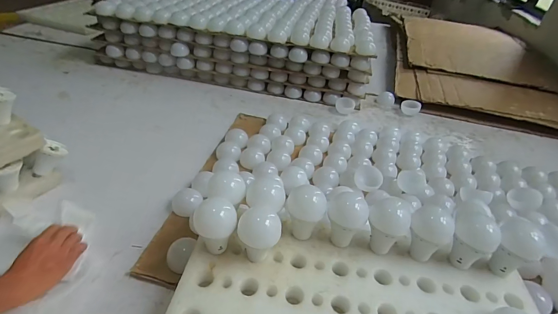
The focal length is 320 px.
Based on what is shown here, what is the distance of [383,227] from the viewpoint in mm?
520

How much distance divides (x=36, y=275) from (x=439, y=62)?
1.46m

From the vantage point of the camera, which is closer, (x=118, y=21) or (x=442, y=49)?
(x=118, y=21)

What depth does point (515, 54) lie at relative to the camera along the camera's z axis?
1426mm

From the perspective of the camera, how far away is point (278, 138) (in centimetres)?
91.2

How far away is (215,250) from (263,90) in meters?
0.79

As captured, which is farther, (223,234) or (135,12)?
(135,12)

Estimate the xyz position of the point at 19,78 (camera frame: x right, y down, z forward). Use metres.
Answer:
(-0.878, -0.265, 1.073)

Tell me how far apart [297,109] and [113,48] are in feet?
2.47

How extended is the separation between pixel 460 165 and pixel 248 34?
2.563 feet

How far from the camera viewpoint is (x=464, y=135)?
3.467 ft

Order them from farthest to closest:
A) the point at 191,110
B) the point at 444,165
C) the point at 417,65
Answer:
the point at 417,65
the point at 191,110
the point at 444,165

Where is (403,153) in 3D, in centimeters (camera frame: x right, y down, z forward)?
(35.9, -0.9, 91.4)

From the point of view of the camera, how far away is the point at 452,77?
49.93 inches

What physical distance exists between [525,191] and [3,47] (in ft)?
6.07

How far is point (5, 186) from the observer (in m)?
0.65

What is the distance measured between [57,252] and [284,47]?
87.0cm

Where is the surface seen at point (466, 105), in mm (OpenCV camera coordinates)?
(663, -183, 1122)

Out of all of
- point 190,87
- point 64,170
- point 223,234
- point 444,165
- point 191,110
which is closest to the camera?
point 223,234

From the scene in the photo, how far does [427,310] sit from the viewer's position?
0.48 metres

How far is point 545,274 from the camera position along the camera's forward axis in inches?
24.40

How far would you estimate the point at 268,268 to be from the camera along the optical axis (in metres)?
0.52

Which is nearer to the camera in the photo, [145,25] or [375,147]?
[375,147]
